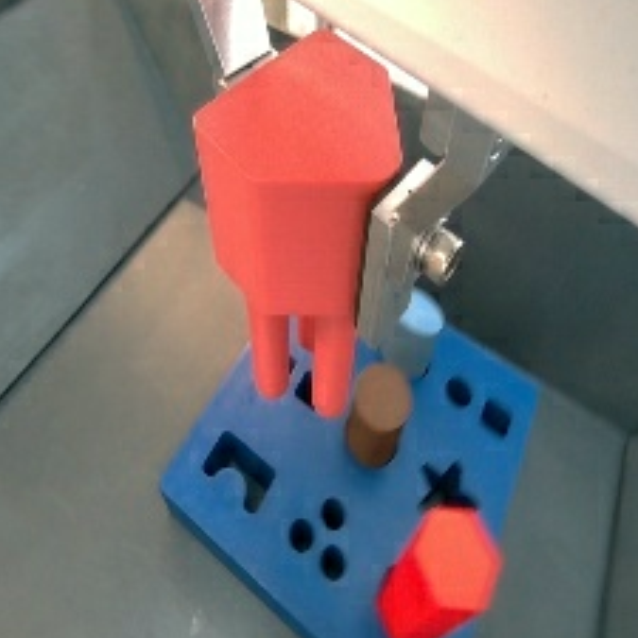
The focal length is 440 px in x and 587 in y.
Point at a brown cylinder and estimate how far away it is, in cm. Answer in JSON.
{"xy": [384, 395], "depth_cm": 31.4}
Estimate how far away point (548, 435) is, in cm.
41.5
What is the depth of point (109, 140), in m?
0.484
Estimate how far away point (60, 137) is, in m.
0.452
